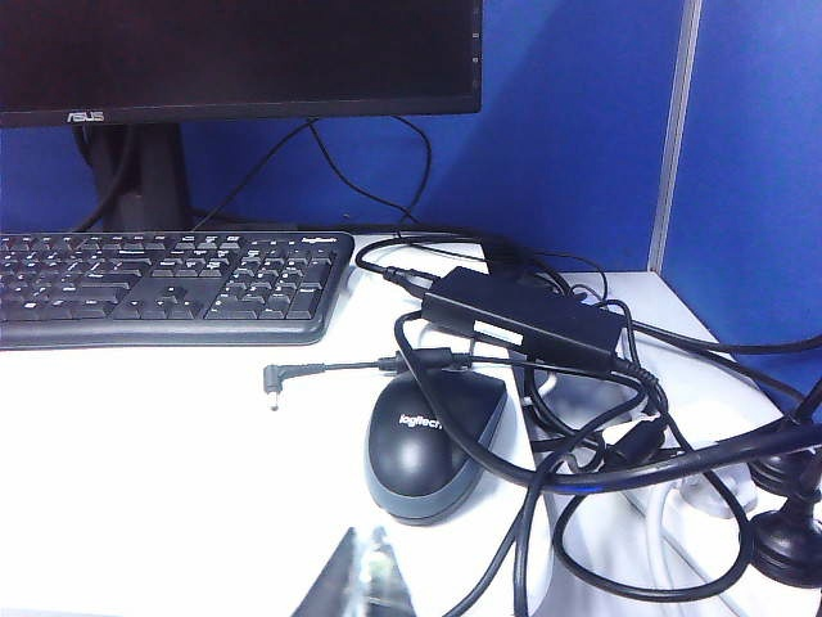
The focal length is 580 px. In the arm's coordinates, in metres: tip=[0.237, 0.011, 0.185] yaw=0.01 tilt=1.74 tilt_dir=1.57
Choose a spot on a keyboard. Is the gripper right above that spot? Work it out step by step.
Keyboard: at (249, 288)
Going straight down, the gripper lands: below the picture
Offset right in the picture ≈ -0.128 m
Offset up in the picture ≈ 0.333 m
Picture right, in the arm's axes = (cos(yaw), sin(yaw)) = (cos(0.01), sin(0.01)) = (1.000, 0.010)
Picture up, in the arm's axes = (-sin(yaw), cos(yaw)) = (-0.010, 1.000)
Move = offset right × picture right + offset up × picture up = -0.128 × (1.000, 0.010) + 0.333 × (-0.010, 1.000) = (-0.131, 0.332) m
Goal = tip + move = (0.237, 0.011) + (-0.131, 0.332) = (0.106, 0.343) m
Distance to move = √((-0.131)² + 0.332²) = 0.357 m
Lined up (within 0.02 m)? 0.357 ≥ 0.02, so no
